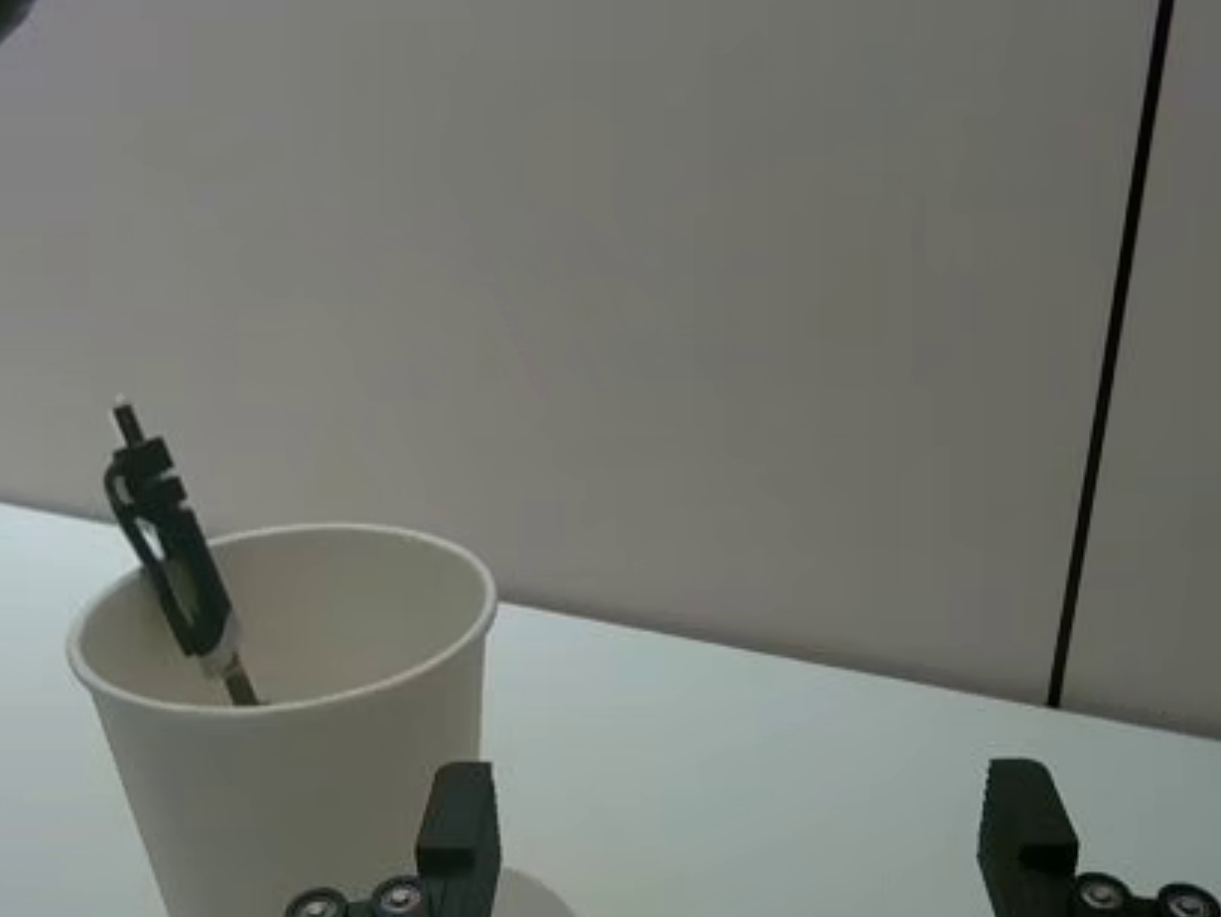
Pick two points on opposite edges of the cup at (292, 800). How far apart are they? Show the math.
Physical size ≈ 7.2 cm
Endpoints: (150, 855), (478, 730)
Size in pixels = sqrt((478 - 150)^2 + (855 - 730)^2) = 351 px
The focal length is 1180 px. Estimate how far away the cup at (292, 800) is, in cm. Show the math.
Distance = focal length * physical size / size in pixels = 1180 * 7.2 / 351 = 24.2 cm
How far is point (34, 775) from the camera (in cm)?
39.1
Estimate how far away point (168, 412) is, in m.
0.551
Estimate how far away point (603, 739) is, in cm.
42.1
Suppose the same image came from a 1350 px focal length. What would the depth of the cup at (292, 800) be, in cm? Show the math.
Distance = focal length * physical size / size in pixels = 1350 * 7.2 / 351 = 27.7 cm
